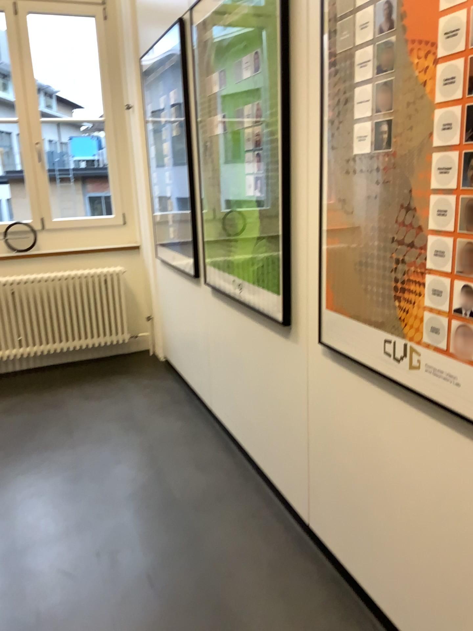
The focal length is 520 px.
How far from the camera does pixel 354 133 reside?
1372mm

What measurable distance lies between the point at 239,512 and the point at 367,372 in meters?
1.06

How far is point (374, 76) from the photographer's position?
127 centimetres

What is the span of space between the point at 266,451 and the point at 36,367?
236 centimetres

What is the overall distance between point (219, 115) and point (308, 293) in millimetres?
990

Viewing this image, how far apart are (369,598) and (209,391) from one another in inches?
56.6

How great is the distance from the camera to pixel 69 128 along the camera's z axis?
156 inches

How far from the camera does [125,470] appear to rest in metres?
2.57

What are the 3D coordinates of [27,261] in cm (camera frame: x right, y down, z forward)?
(-157, -36, 395)

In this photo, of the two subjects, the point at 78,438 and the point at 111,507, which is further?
the point at 78,438

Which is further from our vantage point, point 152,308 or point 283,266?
point 152,308

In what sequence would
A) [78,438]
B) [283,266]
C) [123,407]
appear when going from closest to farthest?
[283,266] < [78,438] < [123,407]

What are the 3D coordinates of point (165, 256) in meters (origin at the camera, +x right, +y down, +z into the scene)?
(-0.43, -0.32, 3.23)

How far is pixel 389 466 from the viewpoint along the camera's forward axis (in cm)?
148

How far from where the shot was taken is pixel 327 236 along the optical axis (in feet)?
5.09

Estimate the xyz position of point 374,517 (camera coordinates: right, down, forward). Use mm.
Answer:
(413, 621, 1557)

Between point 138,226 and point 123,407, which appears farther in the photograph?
point 138,226

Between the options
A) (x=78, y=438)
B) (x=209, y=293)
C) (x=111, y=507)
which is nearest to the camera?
(x=111, y=507)

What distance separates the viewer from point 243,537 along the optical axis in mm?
2055

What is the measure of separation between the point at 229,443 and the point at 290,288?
1.29m

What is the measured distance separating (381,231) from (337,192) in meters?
0.23

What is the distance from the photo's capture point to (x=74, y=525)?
2184 millimetres

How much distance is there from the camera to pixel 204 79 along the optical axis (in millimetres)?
2352
